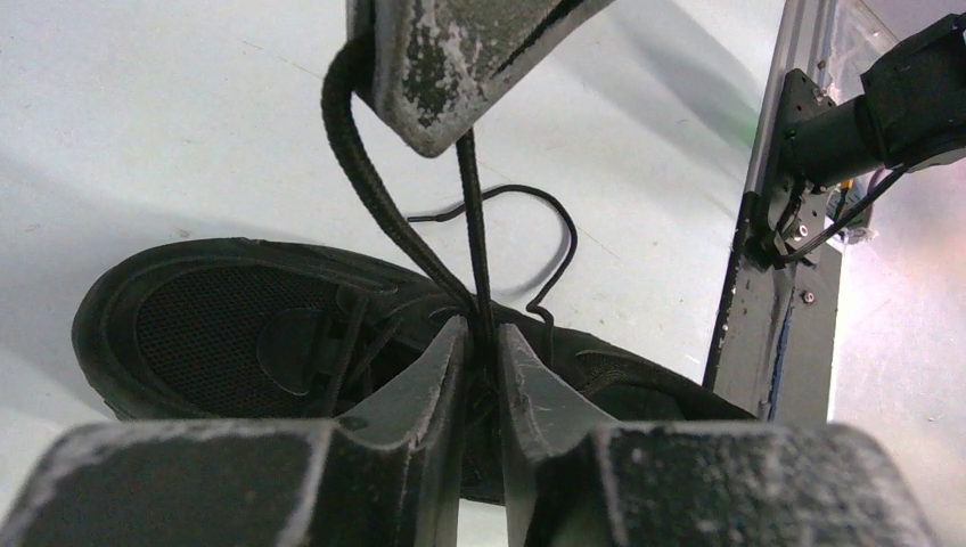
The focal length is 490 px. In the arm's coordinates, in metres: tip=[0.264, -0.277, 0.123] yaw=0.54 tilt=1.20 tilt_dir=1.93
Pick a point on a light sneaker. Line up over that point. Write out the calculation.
Light sneaker: pixel (194, 331)
Spot straight below the gripper: (388, 366)
Offset right in the image: about -0.081 m
Offset up in the image: about 0.003 m
Image right, in the arm's axes = (cos(yaw), sin(yaw)) = (cos(0.54), sin(0.54)) = (0.858, 0.514)
Image up, in the arm's axes = (-sin(yaw), cos(yaw)) = (-0.514, 0.858)
Move = offset right * image right + offset up * image up = -0.081 * (0.858, 0.514) + 0.003 * (-0.514, 0.858) = (-0.071, -0.039) m
Goal = tip + move = (0.264, -0.277) + (-0.071, -0.039) = (0.193, -0.316) m
Distance to move = sqrt((-0.071)^2 + (-0.039)^2) = 0.081 m
Lined up before moving (within 0.02 m)? 0.081 >= 0.02, so no
